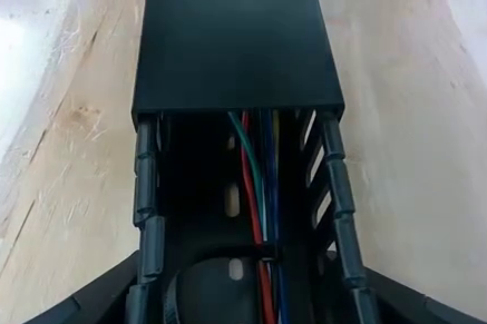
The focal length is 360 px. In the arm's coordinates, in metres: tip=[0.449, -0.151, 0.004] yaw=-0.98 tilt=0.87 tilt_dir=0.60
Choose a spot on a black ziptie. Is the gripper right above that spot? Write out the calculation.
Black ziptie: pixel (259, 255)
Where the gripper would land: (236, 269)
Error right in the image ≈ 0.007 m
Error up in the image ≈ 0.003 m
Image right, in the arm's axes = (cos(yaw), sin(yaw)) = (cos(-0.98), sin(-0.98)) = (0.557, -0.830)
Image up, in the arm's axes = (-sin(yaw), cos(yaw)) = (0.830, 0.557)
Move = error right · image right + error up · image up = 0.007 · (0.557, -0.830) + 0.003 · (0.830, 0.557) = (0.006, -0.004) m
Target = tip + move = (0.449, -0.151) + (0.006, -0.004) = (0.455, -0.155) m
Distance to move = √(0.006² + (-0.004)²) = 0.007 m
Lined up (within 0.02 m)? 0.007 < 0.02, so yes
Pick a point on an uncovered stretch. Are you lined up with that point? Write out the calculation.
Uncovered stretch: pixel (210, 237)
Where the gripper would land: (236, 269)
Error right in the image ≈ -0.008 m
Error up in the image ≈ 0.009 m
Image right, in the arm's axes = (cos(yaw), sin(yaw)) = (cos(-0.98), sin(-0.98)) = (0.557, -0.830)
Image up, in the arm's axes = (-sin(yaw), cos(yaw)) = (0.830, 0.557)
Move = error right · image right + error up · image up = -0.008 · (0.557, -0.830) + 0.009 · (0.830, 0.557) = (0.003, 0.012) m
Target = tip + move = (0.449, -0.151) + (0.003, 0.012) = (0.452, -0.139) m
Distance to move = √(0.003² + 0.012²) = 0.012 m
Lined up (within 0.02 m)? 0.012 < 0.02, so yes
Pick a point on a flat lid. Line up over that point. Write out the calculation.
Flat lid: pixel (233, 56)
Where the gripper would land: (236, 269)
Error right in the image ≈ -0.002 m
Error up in the image ≈ 0.042 m
Image right, in the arm's axes = (cos(yaw), sin(yaw)) = (cos(-0.98), sin(-0.98)) = (0.557, -0.830)
Image up, in the arm's axes = (-sin(yaw), cos(yaw)) = (0.830, 0.557)
Move = error right · image right + error up · image up = -0.002 · (0.557, -0.830) + 0.042 · (0.830, 0.557) = (0.034, 0.025) m
Target = tip + move = (0.449, -0.151) + (0.034, 0.025) = (0.483, -0.126) m
Distance to move = √(0.034² + 0.025²) = 0.042 m
Lined up already (within 0.02 m)? 0.042 ≥ 0.02, so no
